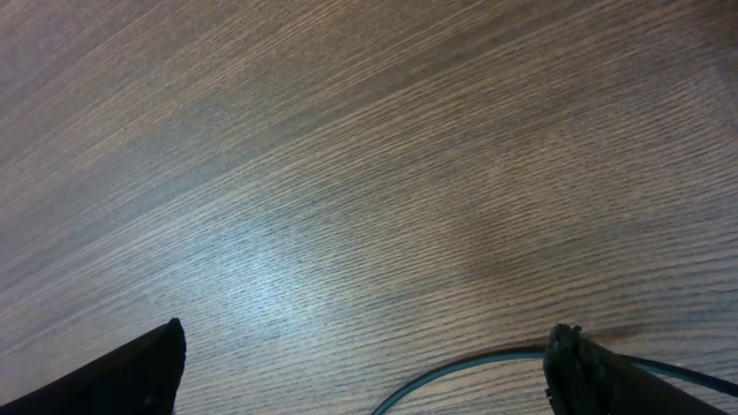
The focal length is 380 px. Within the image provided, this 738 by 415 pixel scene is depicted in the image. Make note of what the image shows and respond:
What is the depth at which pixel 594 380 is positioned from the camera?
7.5 cm

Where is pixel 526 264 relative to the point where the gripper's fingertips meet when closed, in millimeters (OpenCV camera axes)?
(71, -9, 70)

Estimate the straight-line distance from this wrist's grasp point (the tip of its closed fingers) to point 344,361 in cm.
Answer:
10.5

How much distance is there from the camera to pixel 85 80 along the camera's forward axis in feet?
0.892

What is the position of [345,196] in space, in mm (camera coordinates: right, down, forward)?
(-11, -5, 197)

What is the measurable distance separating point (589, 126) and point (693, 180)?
0.143 ft

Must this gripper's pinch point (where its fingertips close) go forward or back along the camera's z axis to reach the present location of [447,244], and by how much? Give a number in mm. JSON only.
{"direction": "forward", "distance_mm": 82}

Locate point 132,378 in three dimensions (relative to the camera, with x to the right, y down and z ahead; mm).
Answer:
(-47, 35, 74)

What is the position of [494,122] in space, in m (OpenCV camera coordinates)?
(0.060, -0.039, 0.174)

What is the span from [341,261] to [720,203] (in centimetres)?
16.1

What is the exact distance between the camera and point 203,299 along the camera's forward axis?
0.222 metres

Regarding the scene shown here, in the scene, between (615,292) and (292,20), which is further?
(292,20)

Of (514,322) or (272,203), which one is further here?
(272,203)

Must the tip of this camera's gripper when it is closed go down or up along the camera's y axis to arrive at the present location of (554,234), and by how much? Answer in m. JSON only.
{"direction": "up", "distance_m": 0.023}

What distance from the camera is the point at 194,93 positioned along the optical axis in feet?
0.775

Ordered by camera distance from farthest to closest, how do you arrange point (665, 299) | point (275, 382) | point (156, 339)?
point (275, 382)
point (665, 299)
point (156, 339)

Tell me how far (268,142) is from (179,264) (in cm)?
9.5

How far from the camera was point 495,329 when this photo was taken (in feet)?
0.549

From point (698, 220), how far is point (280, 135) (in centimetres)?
19.7

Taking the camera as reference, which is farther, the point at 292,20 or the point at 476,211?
the point at 292,20

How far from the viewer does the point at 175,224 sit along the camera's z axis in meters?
0.233

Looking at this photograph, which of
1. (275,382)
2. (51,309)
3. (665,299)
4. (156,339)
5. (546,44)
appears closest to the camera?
(156,339)

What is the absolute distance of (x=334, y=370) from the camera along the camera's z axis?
0.626 feet

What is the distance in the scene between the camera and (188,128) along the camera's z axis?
23.5 cm

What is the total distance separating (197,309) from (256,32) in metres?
0.170

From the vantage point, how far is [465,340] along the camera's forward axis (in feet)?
0.562
